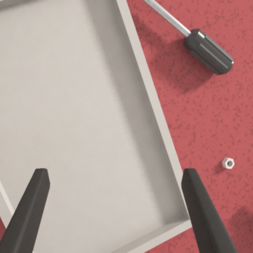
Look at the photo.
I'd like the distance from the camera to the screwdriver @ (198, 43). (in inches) 8.6 in
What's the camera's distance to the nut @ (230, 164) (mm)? 260 mm
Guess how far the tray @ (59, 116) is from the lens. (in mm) 203 mm
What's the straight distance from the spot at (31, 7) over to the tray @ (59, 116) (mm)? 87 mm
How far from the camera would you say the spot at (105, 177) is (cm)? 21.9 cm
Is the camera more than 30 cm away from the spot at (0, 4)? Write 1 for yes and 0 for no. 0
